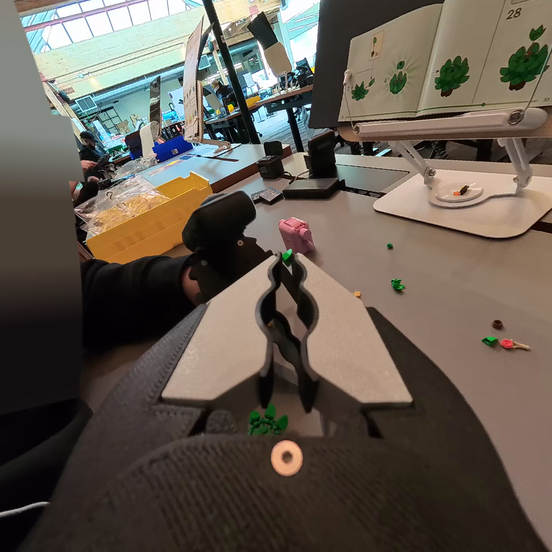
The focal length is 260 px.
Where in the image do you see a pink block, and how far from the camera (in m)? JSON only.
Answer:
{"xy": [295, 235], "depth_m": 0.402}

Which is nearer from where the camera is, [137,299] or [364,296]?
[364,296]

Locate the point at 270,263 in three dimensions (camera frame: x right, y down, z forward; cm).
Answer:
(-0.2, -0.6, 12.1)

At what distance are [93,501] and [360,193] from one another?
57.9 centimetres

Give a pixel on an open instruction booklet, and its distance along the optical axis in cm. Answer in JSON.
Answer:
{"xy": [448, 70], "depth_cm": 26.5}

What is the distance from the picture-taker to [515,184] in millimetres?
366

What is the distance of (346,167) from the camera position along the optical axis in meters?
0.67

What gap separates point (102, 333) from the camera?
37.8cm

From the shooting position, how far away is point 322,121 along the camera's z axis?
1.457 ft

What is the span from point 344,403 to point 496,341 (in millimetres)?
234

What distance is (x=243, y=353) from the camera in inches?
2.99

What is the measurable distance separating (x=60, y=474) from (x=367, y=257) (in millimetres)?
398

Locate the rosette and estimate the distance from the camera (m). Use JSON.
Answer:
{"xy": [267, 423], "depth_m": 0.215}

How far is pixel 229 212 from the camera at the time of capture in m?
0.18

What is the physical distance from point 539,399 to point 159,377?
0.26m

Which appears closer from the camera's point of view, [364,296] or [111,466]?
[111,466]

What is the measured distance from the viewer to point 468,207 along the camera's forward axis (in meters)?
0.37

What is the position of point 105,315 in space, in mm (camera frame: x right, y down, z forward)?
(-228, 54, 362)

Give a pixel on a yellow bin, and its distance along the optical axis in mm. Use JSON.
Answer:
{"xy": [153, 220], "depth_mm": 578}

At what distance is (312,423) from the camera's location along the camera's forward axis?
0.22 metres
